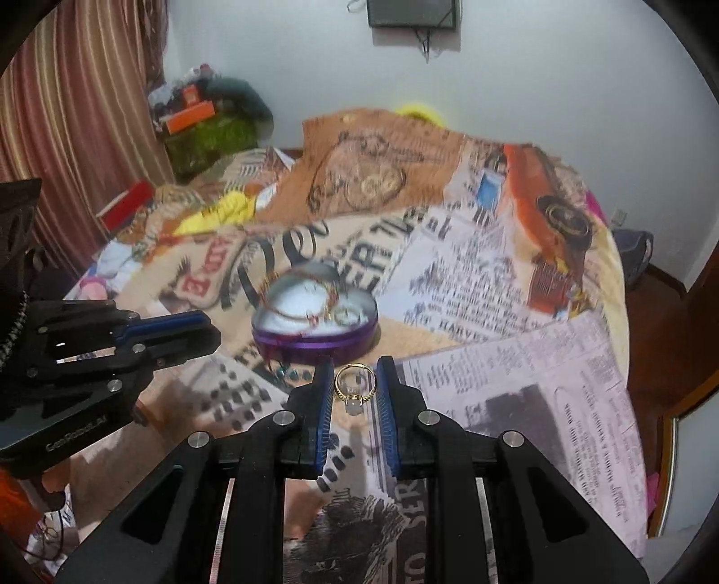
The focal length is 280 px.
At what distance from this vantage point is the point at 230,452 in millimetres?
65

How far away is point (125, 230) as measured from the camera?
0.735 m

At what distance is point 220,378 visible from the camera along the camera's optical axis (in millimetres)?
201

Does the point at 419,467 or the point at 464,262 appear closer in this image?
the point at 419,467

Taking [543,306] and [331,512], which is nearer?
[331,512]

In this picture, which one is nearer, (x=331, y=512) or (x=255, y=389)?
(x=331, y=512)

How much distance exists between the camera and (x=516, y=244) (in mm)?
377

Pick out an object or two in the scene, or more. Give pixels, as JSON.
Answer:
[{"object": "gold ring", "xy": [354, 387]}]

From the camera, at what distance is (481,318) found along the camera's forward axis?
9.43 inches

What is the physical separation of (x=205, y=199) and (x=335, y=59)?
0.972 metres

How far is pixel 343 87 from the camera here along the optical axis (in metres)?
1.140

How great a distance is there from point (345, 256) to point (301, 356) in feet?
0.439

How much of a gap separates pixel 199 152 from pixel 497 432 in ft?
5.609

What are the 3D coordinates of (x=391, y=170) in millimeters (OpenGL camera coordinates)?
(86, 263, -534)

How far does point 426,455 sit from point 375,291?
21.9cm

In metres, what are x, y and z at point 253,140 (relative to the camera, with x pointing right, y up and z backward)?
(-0.631, 1.020, -1.532)

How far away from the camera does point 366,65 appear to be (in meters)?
1.006

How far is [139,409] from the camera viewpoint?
18.0 centimetres
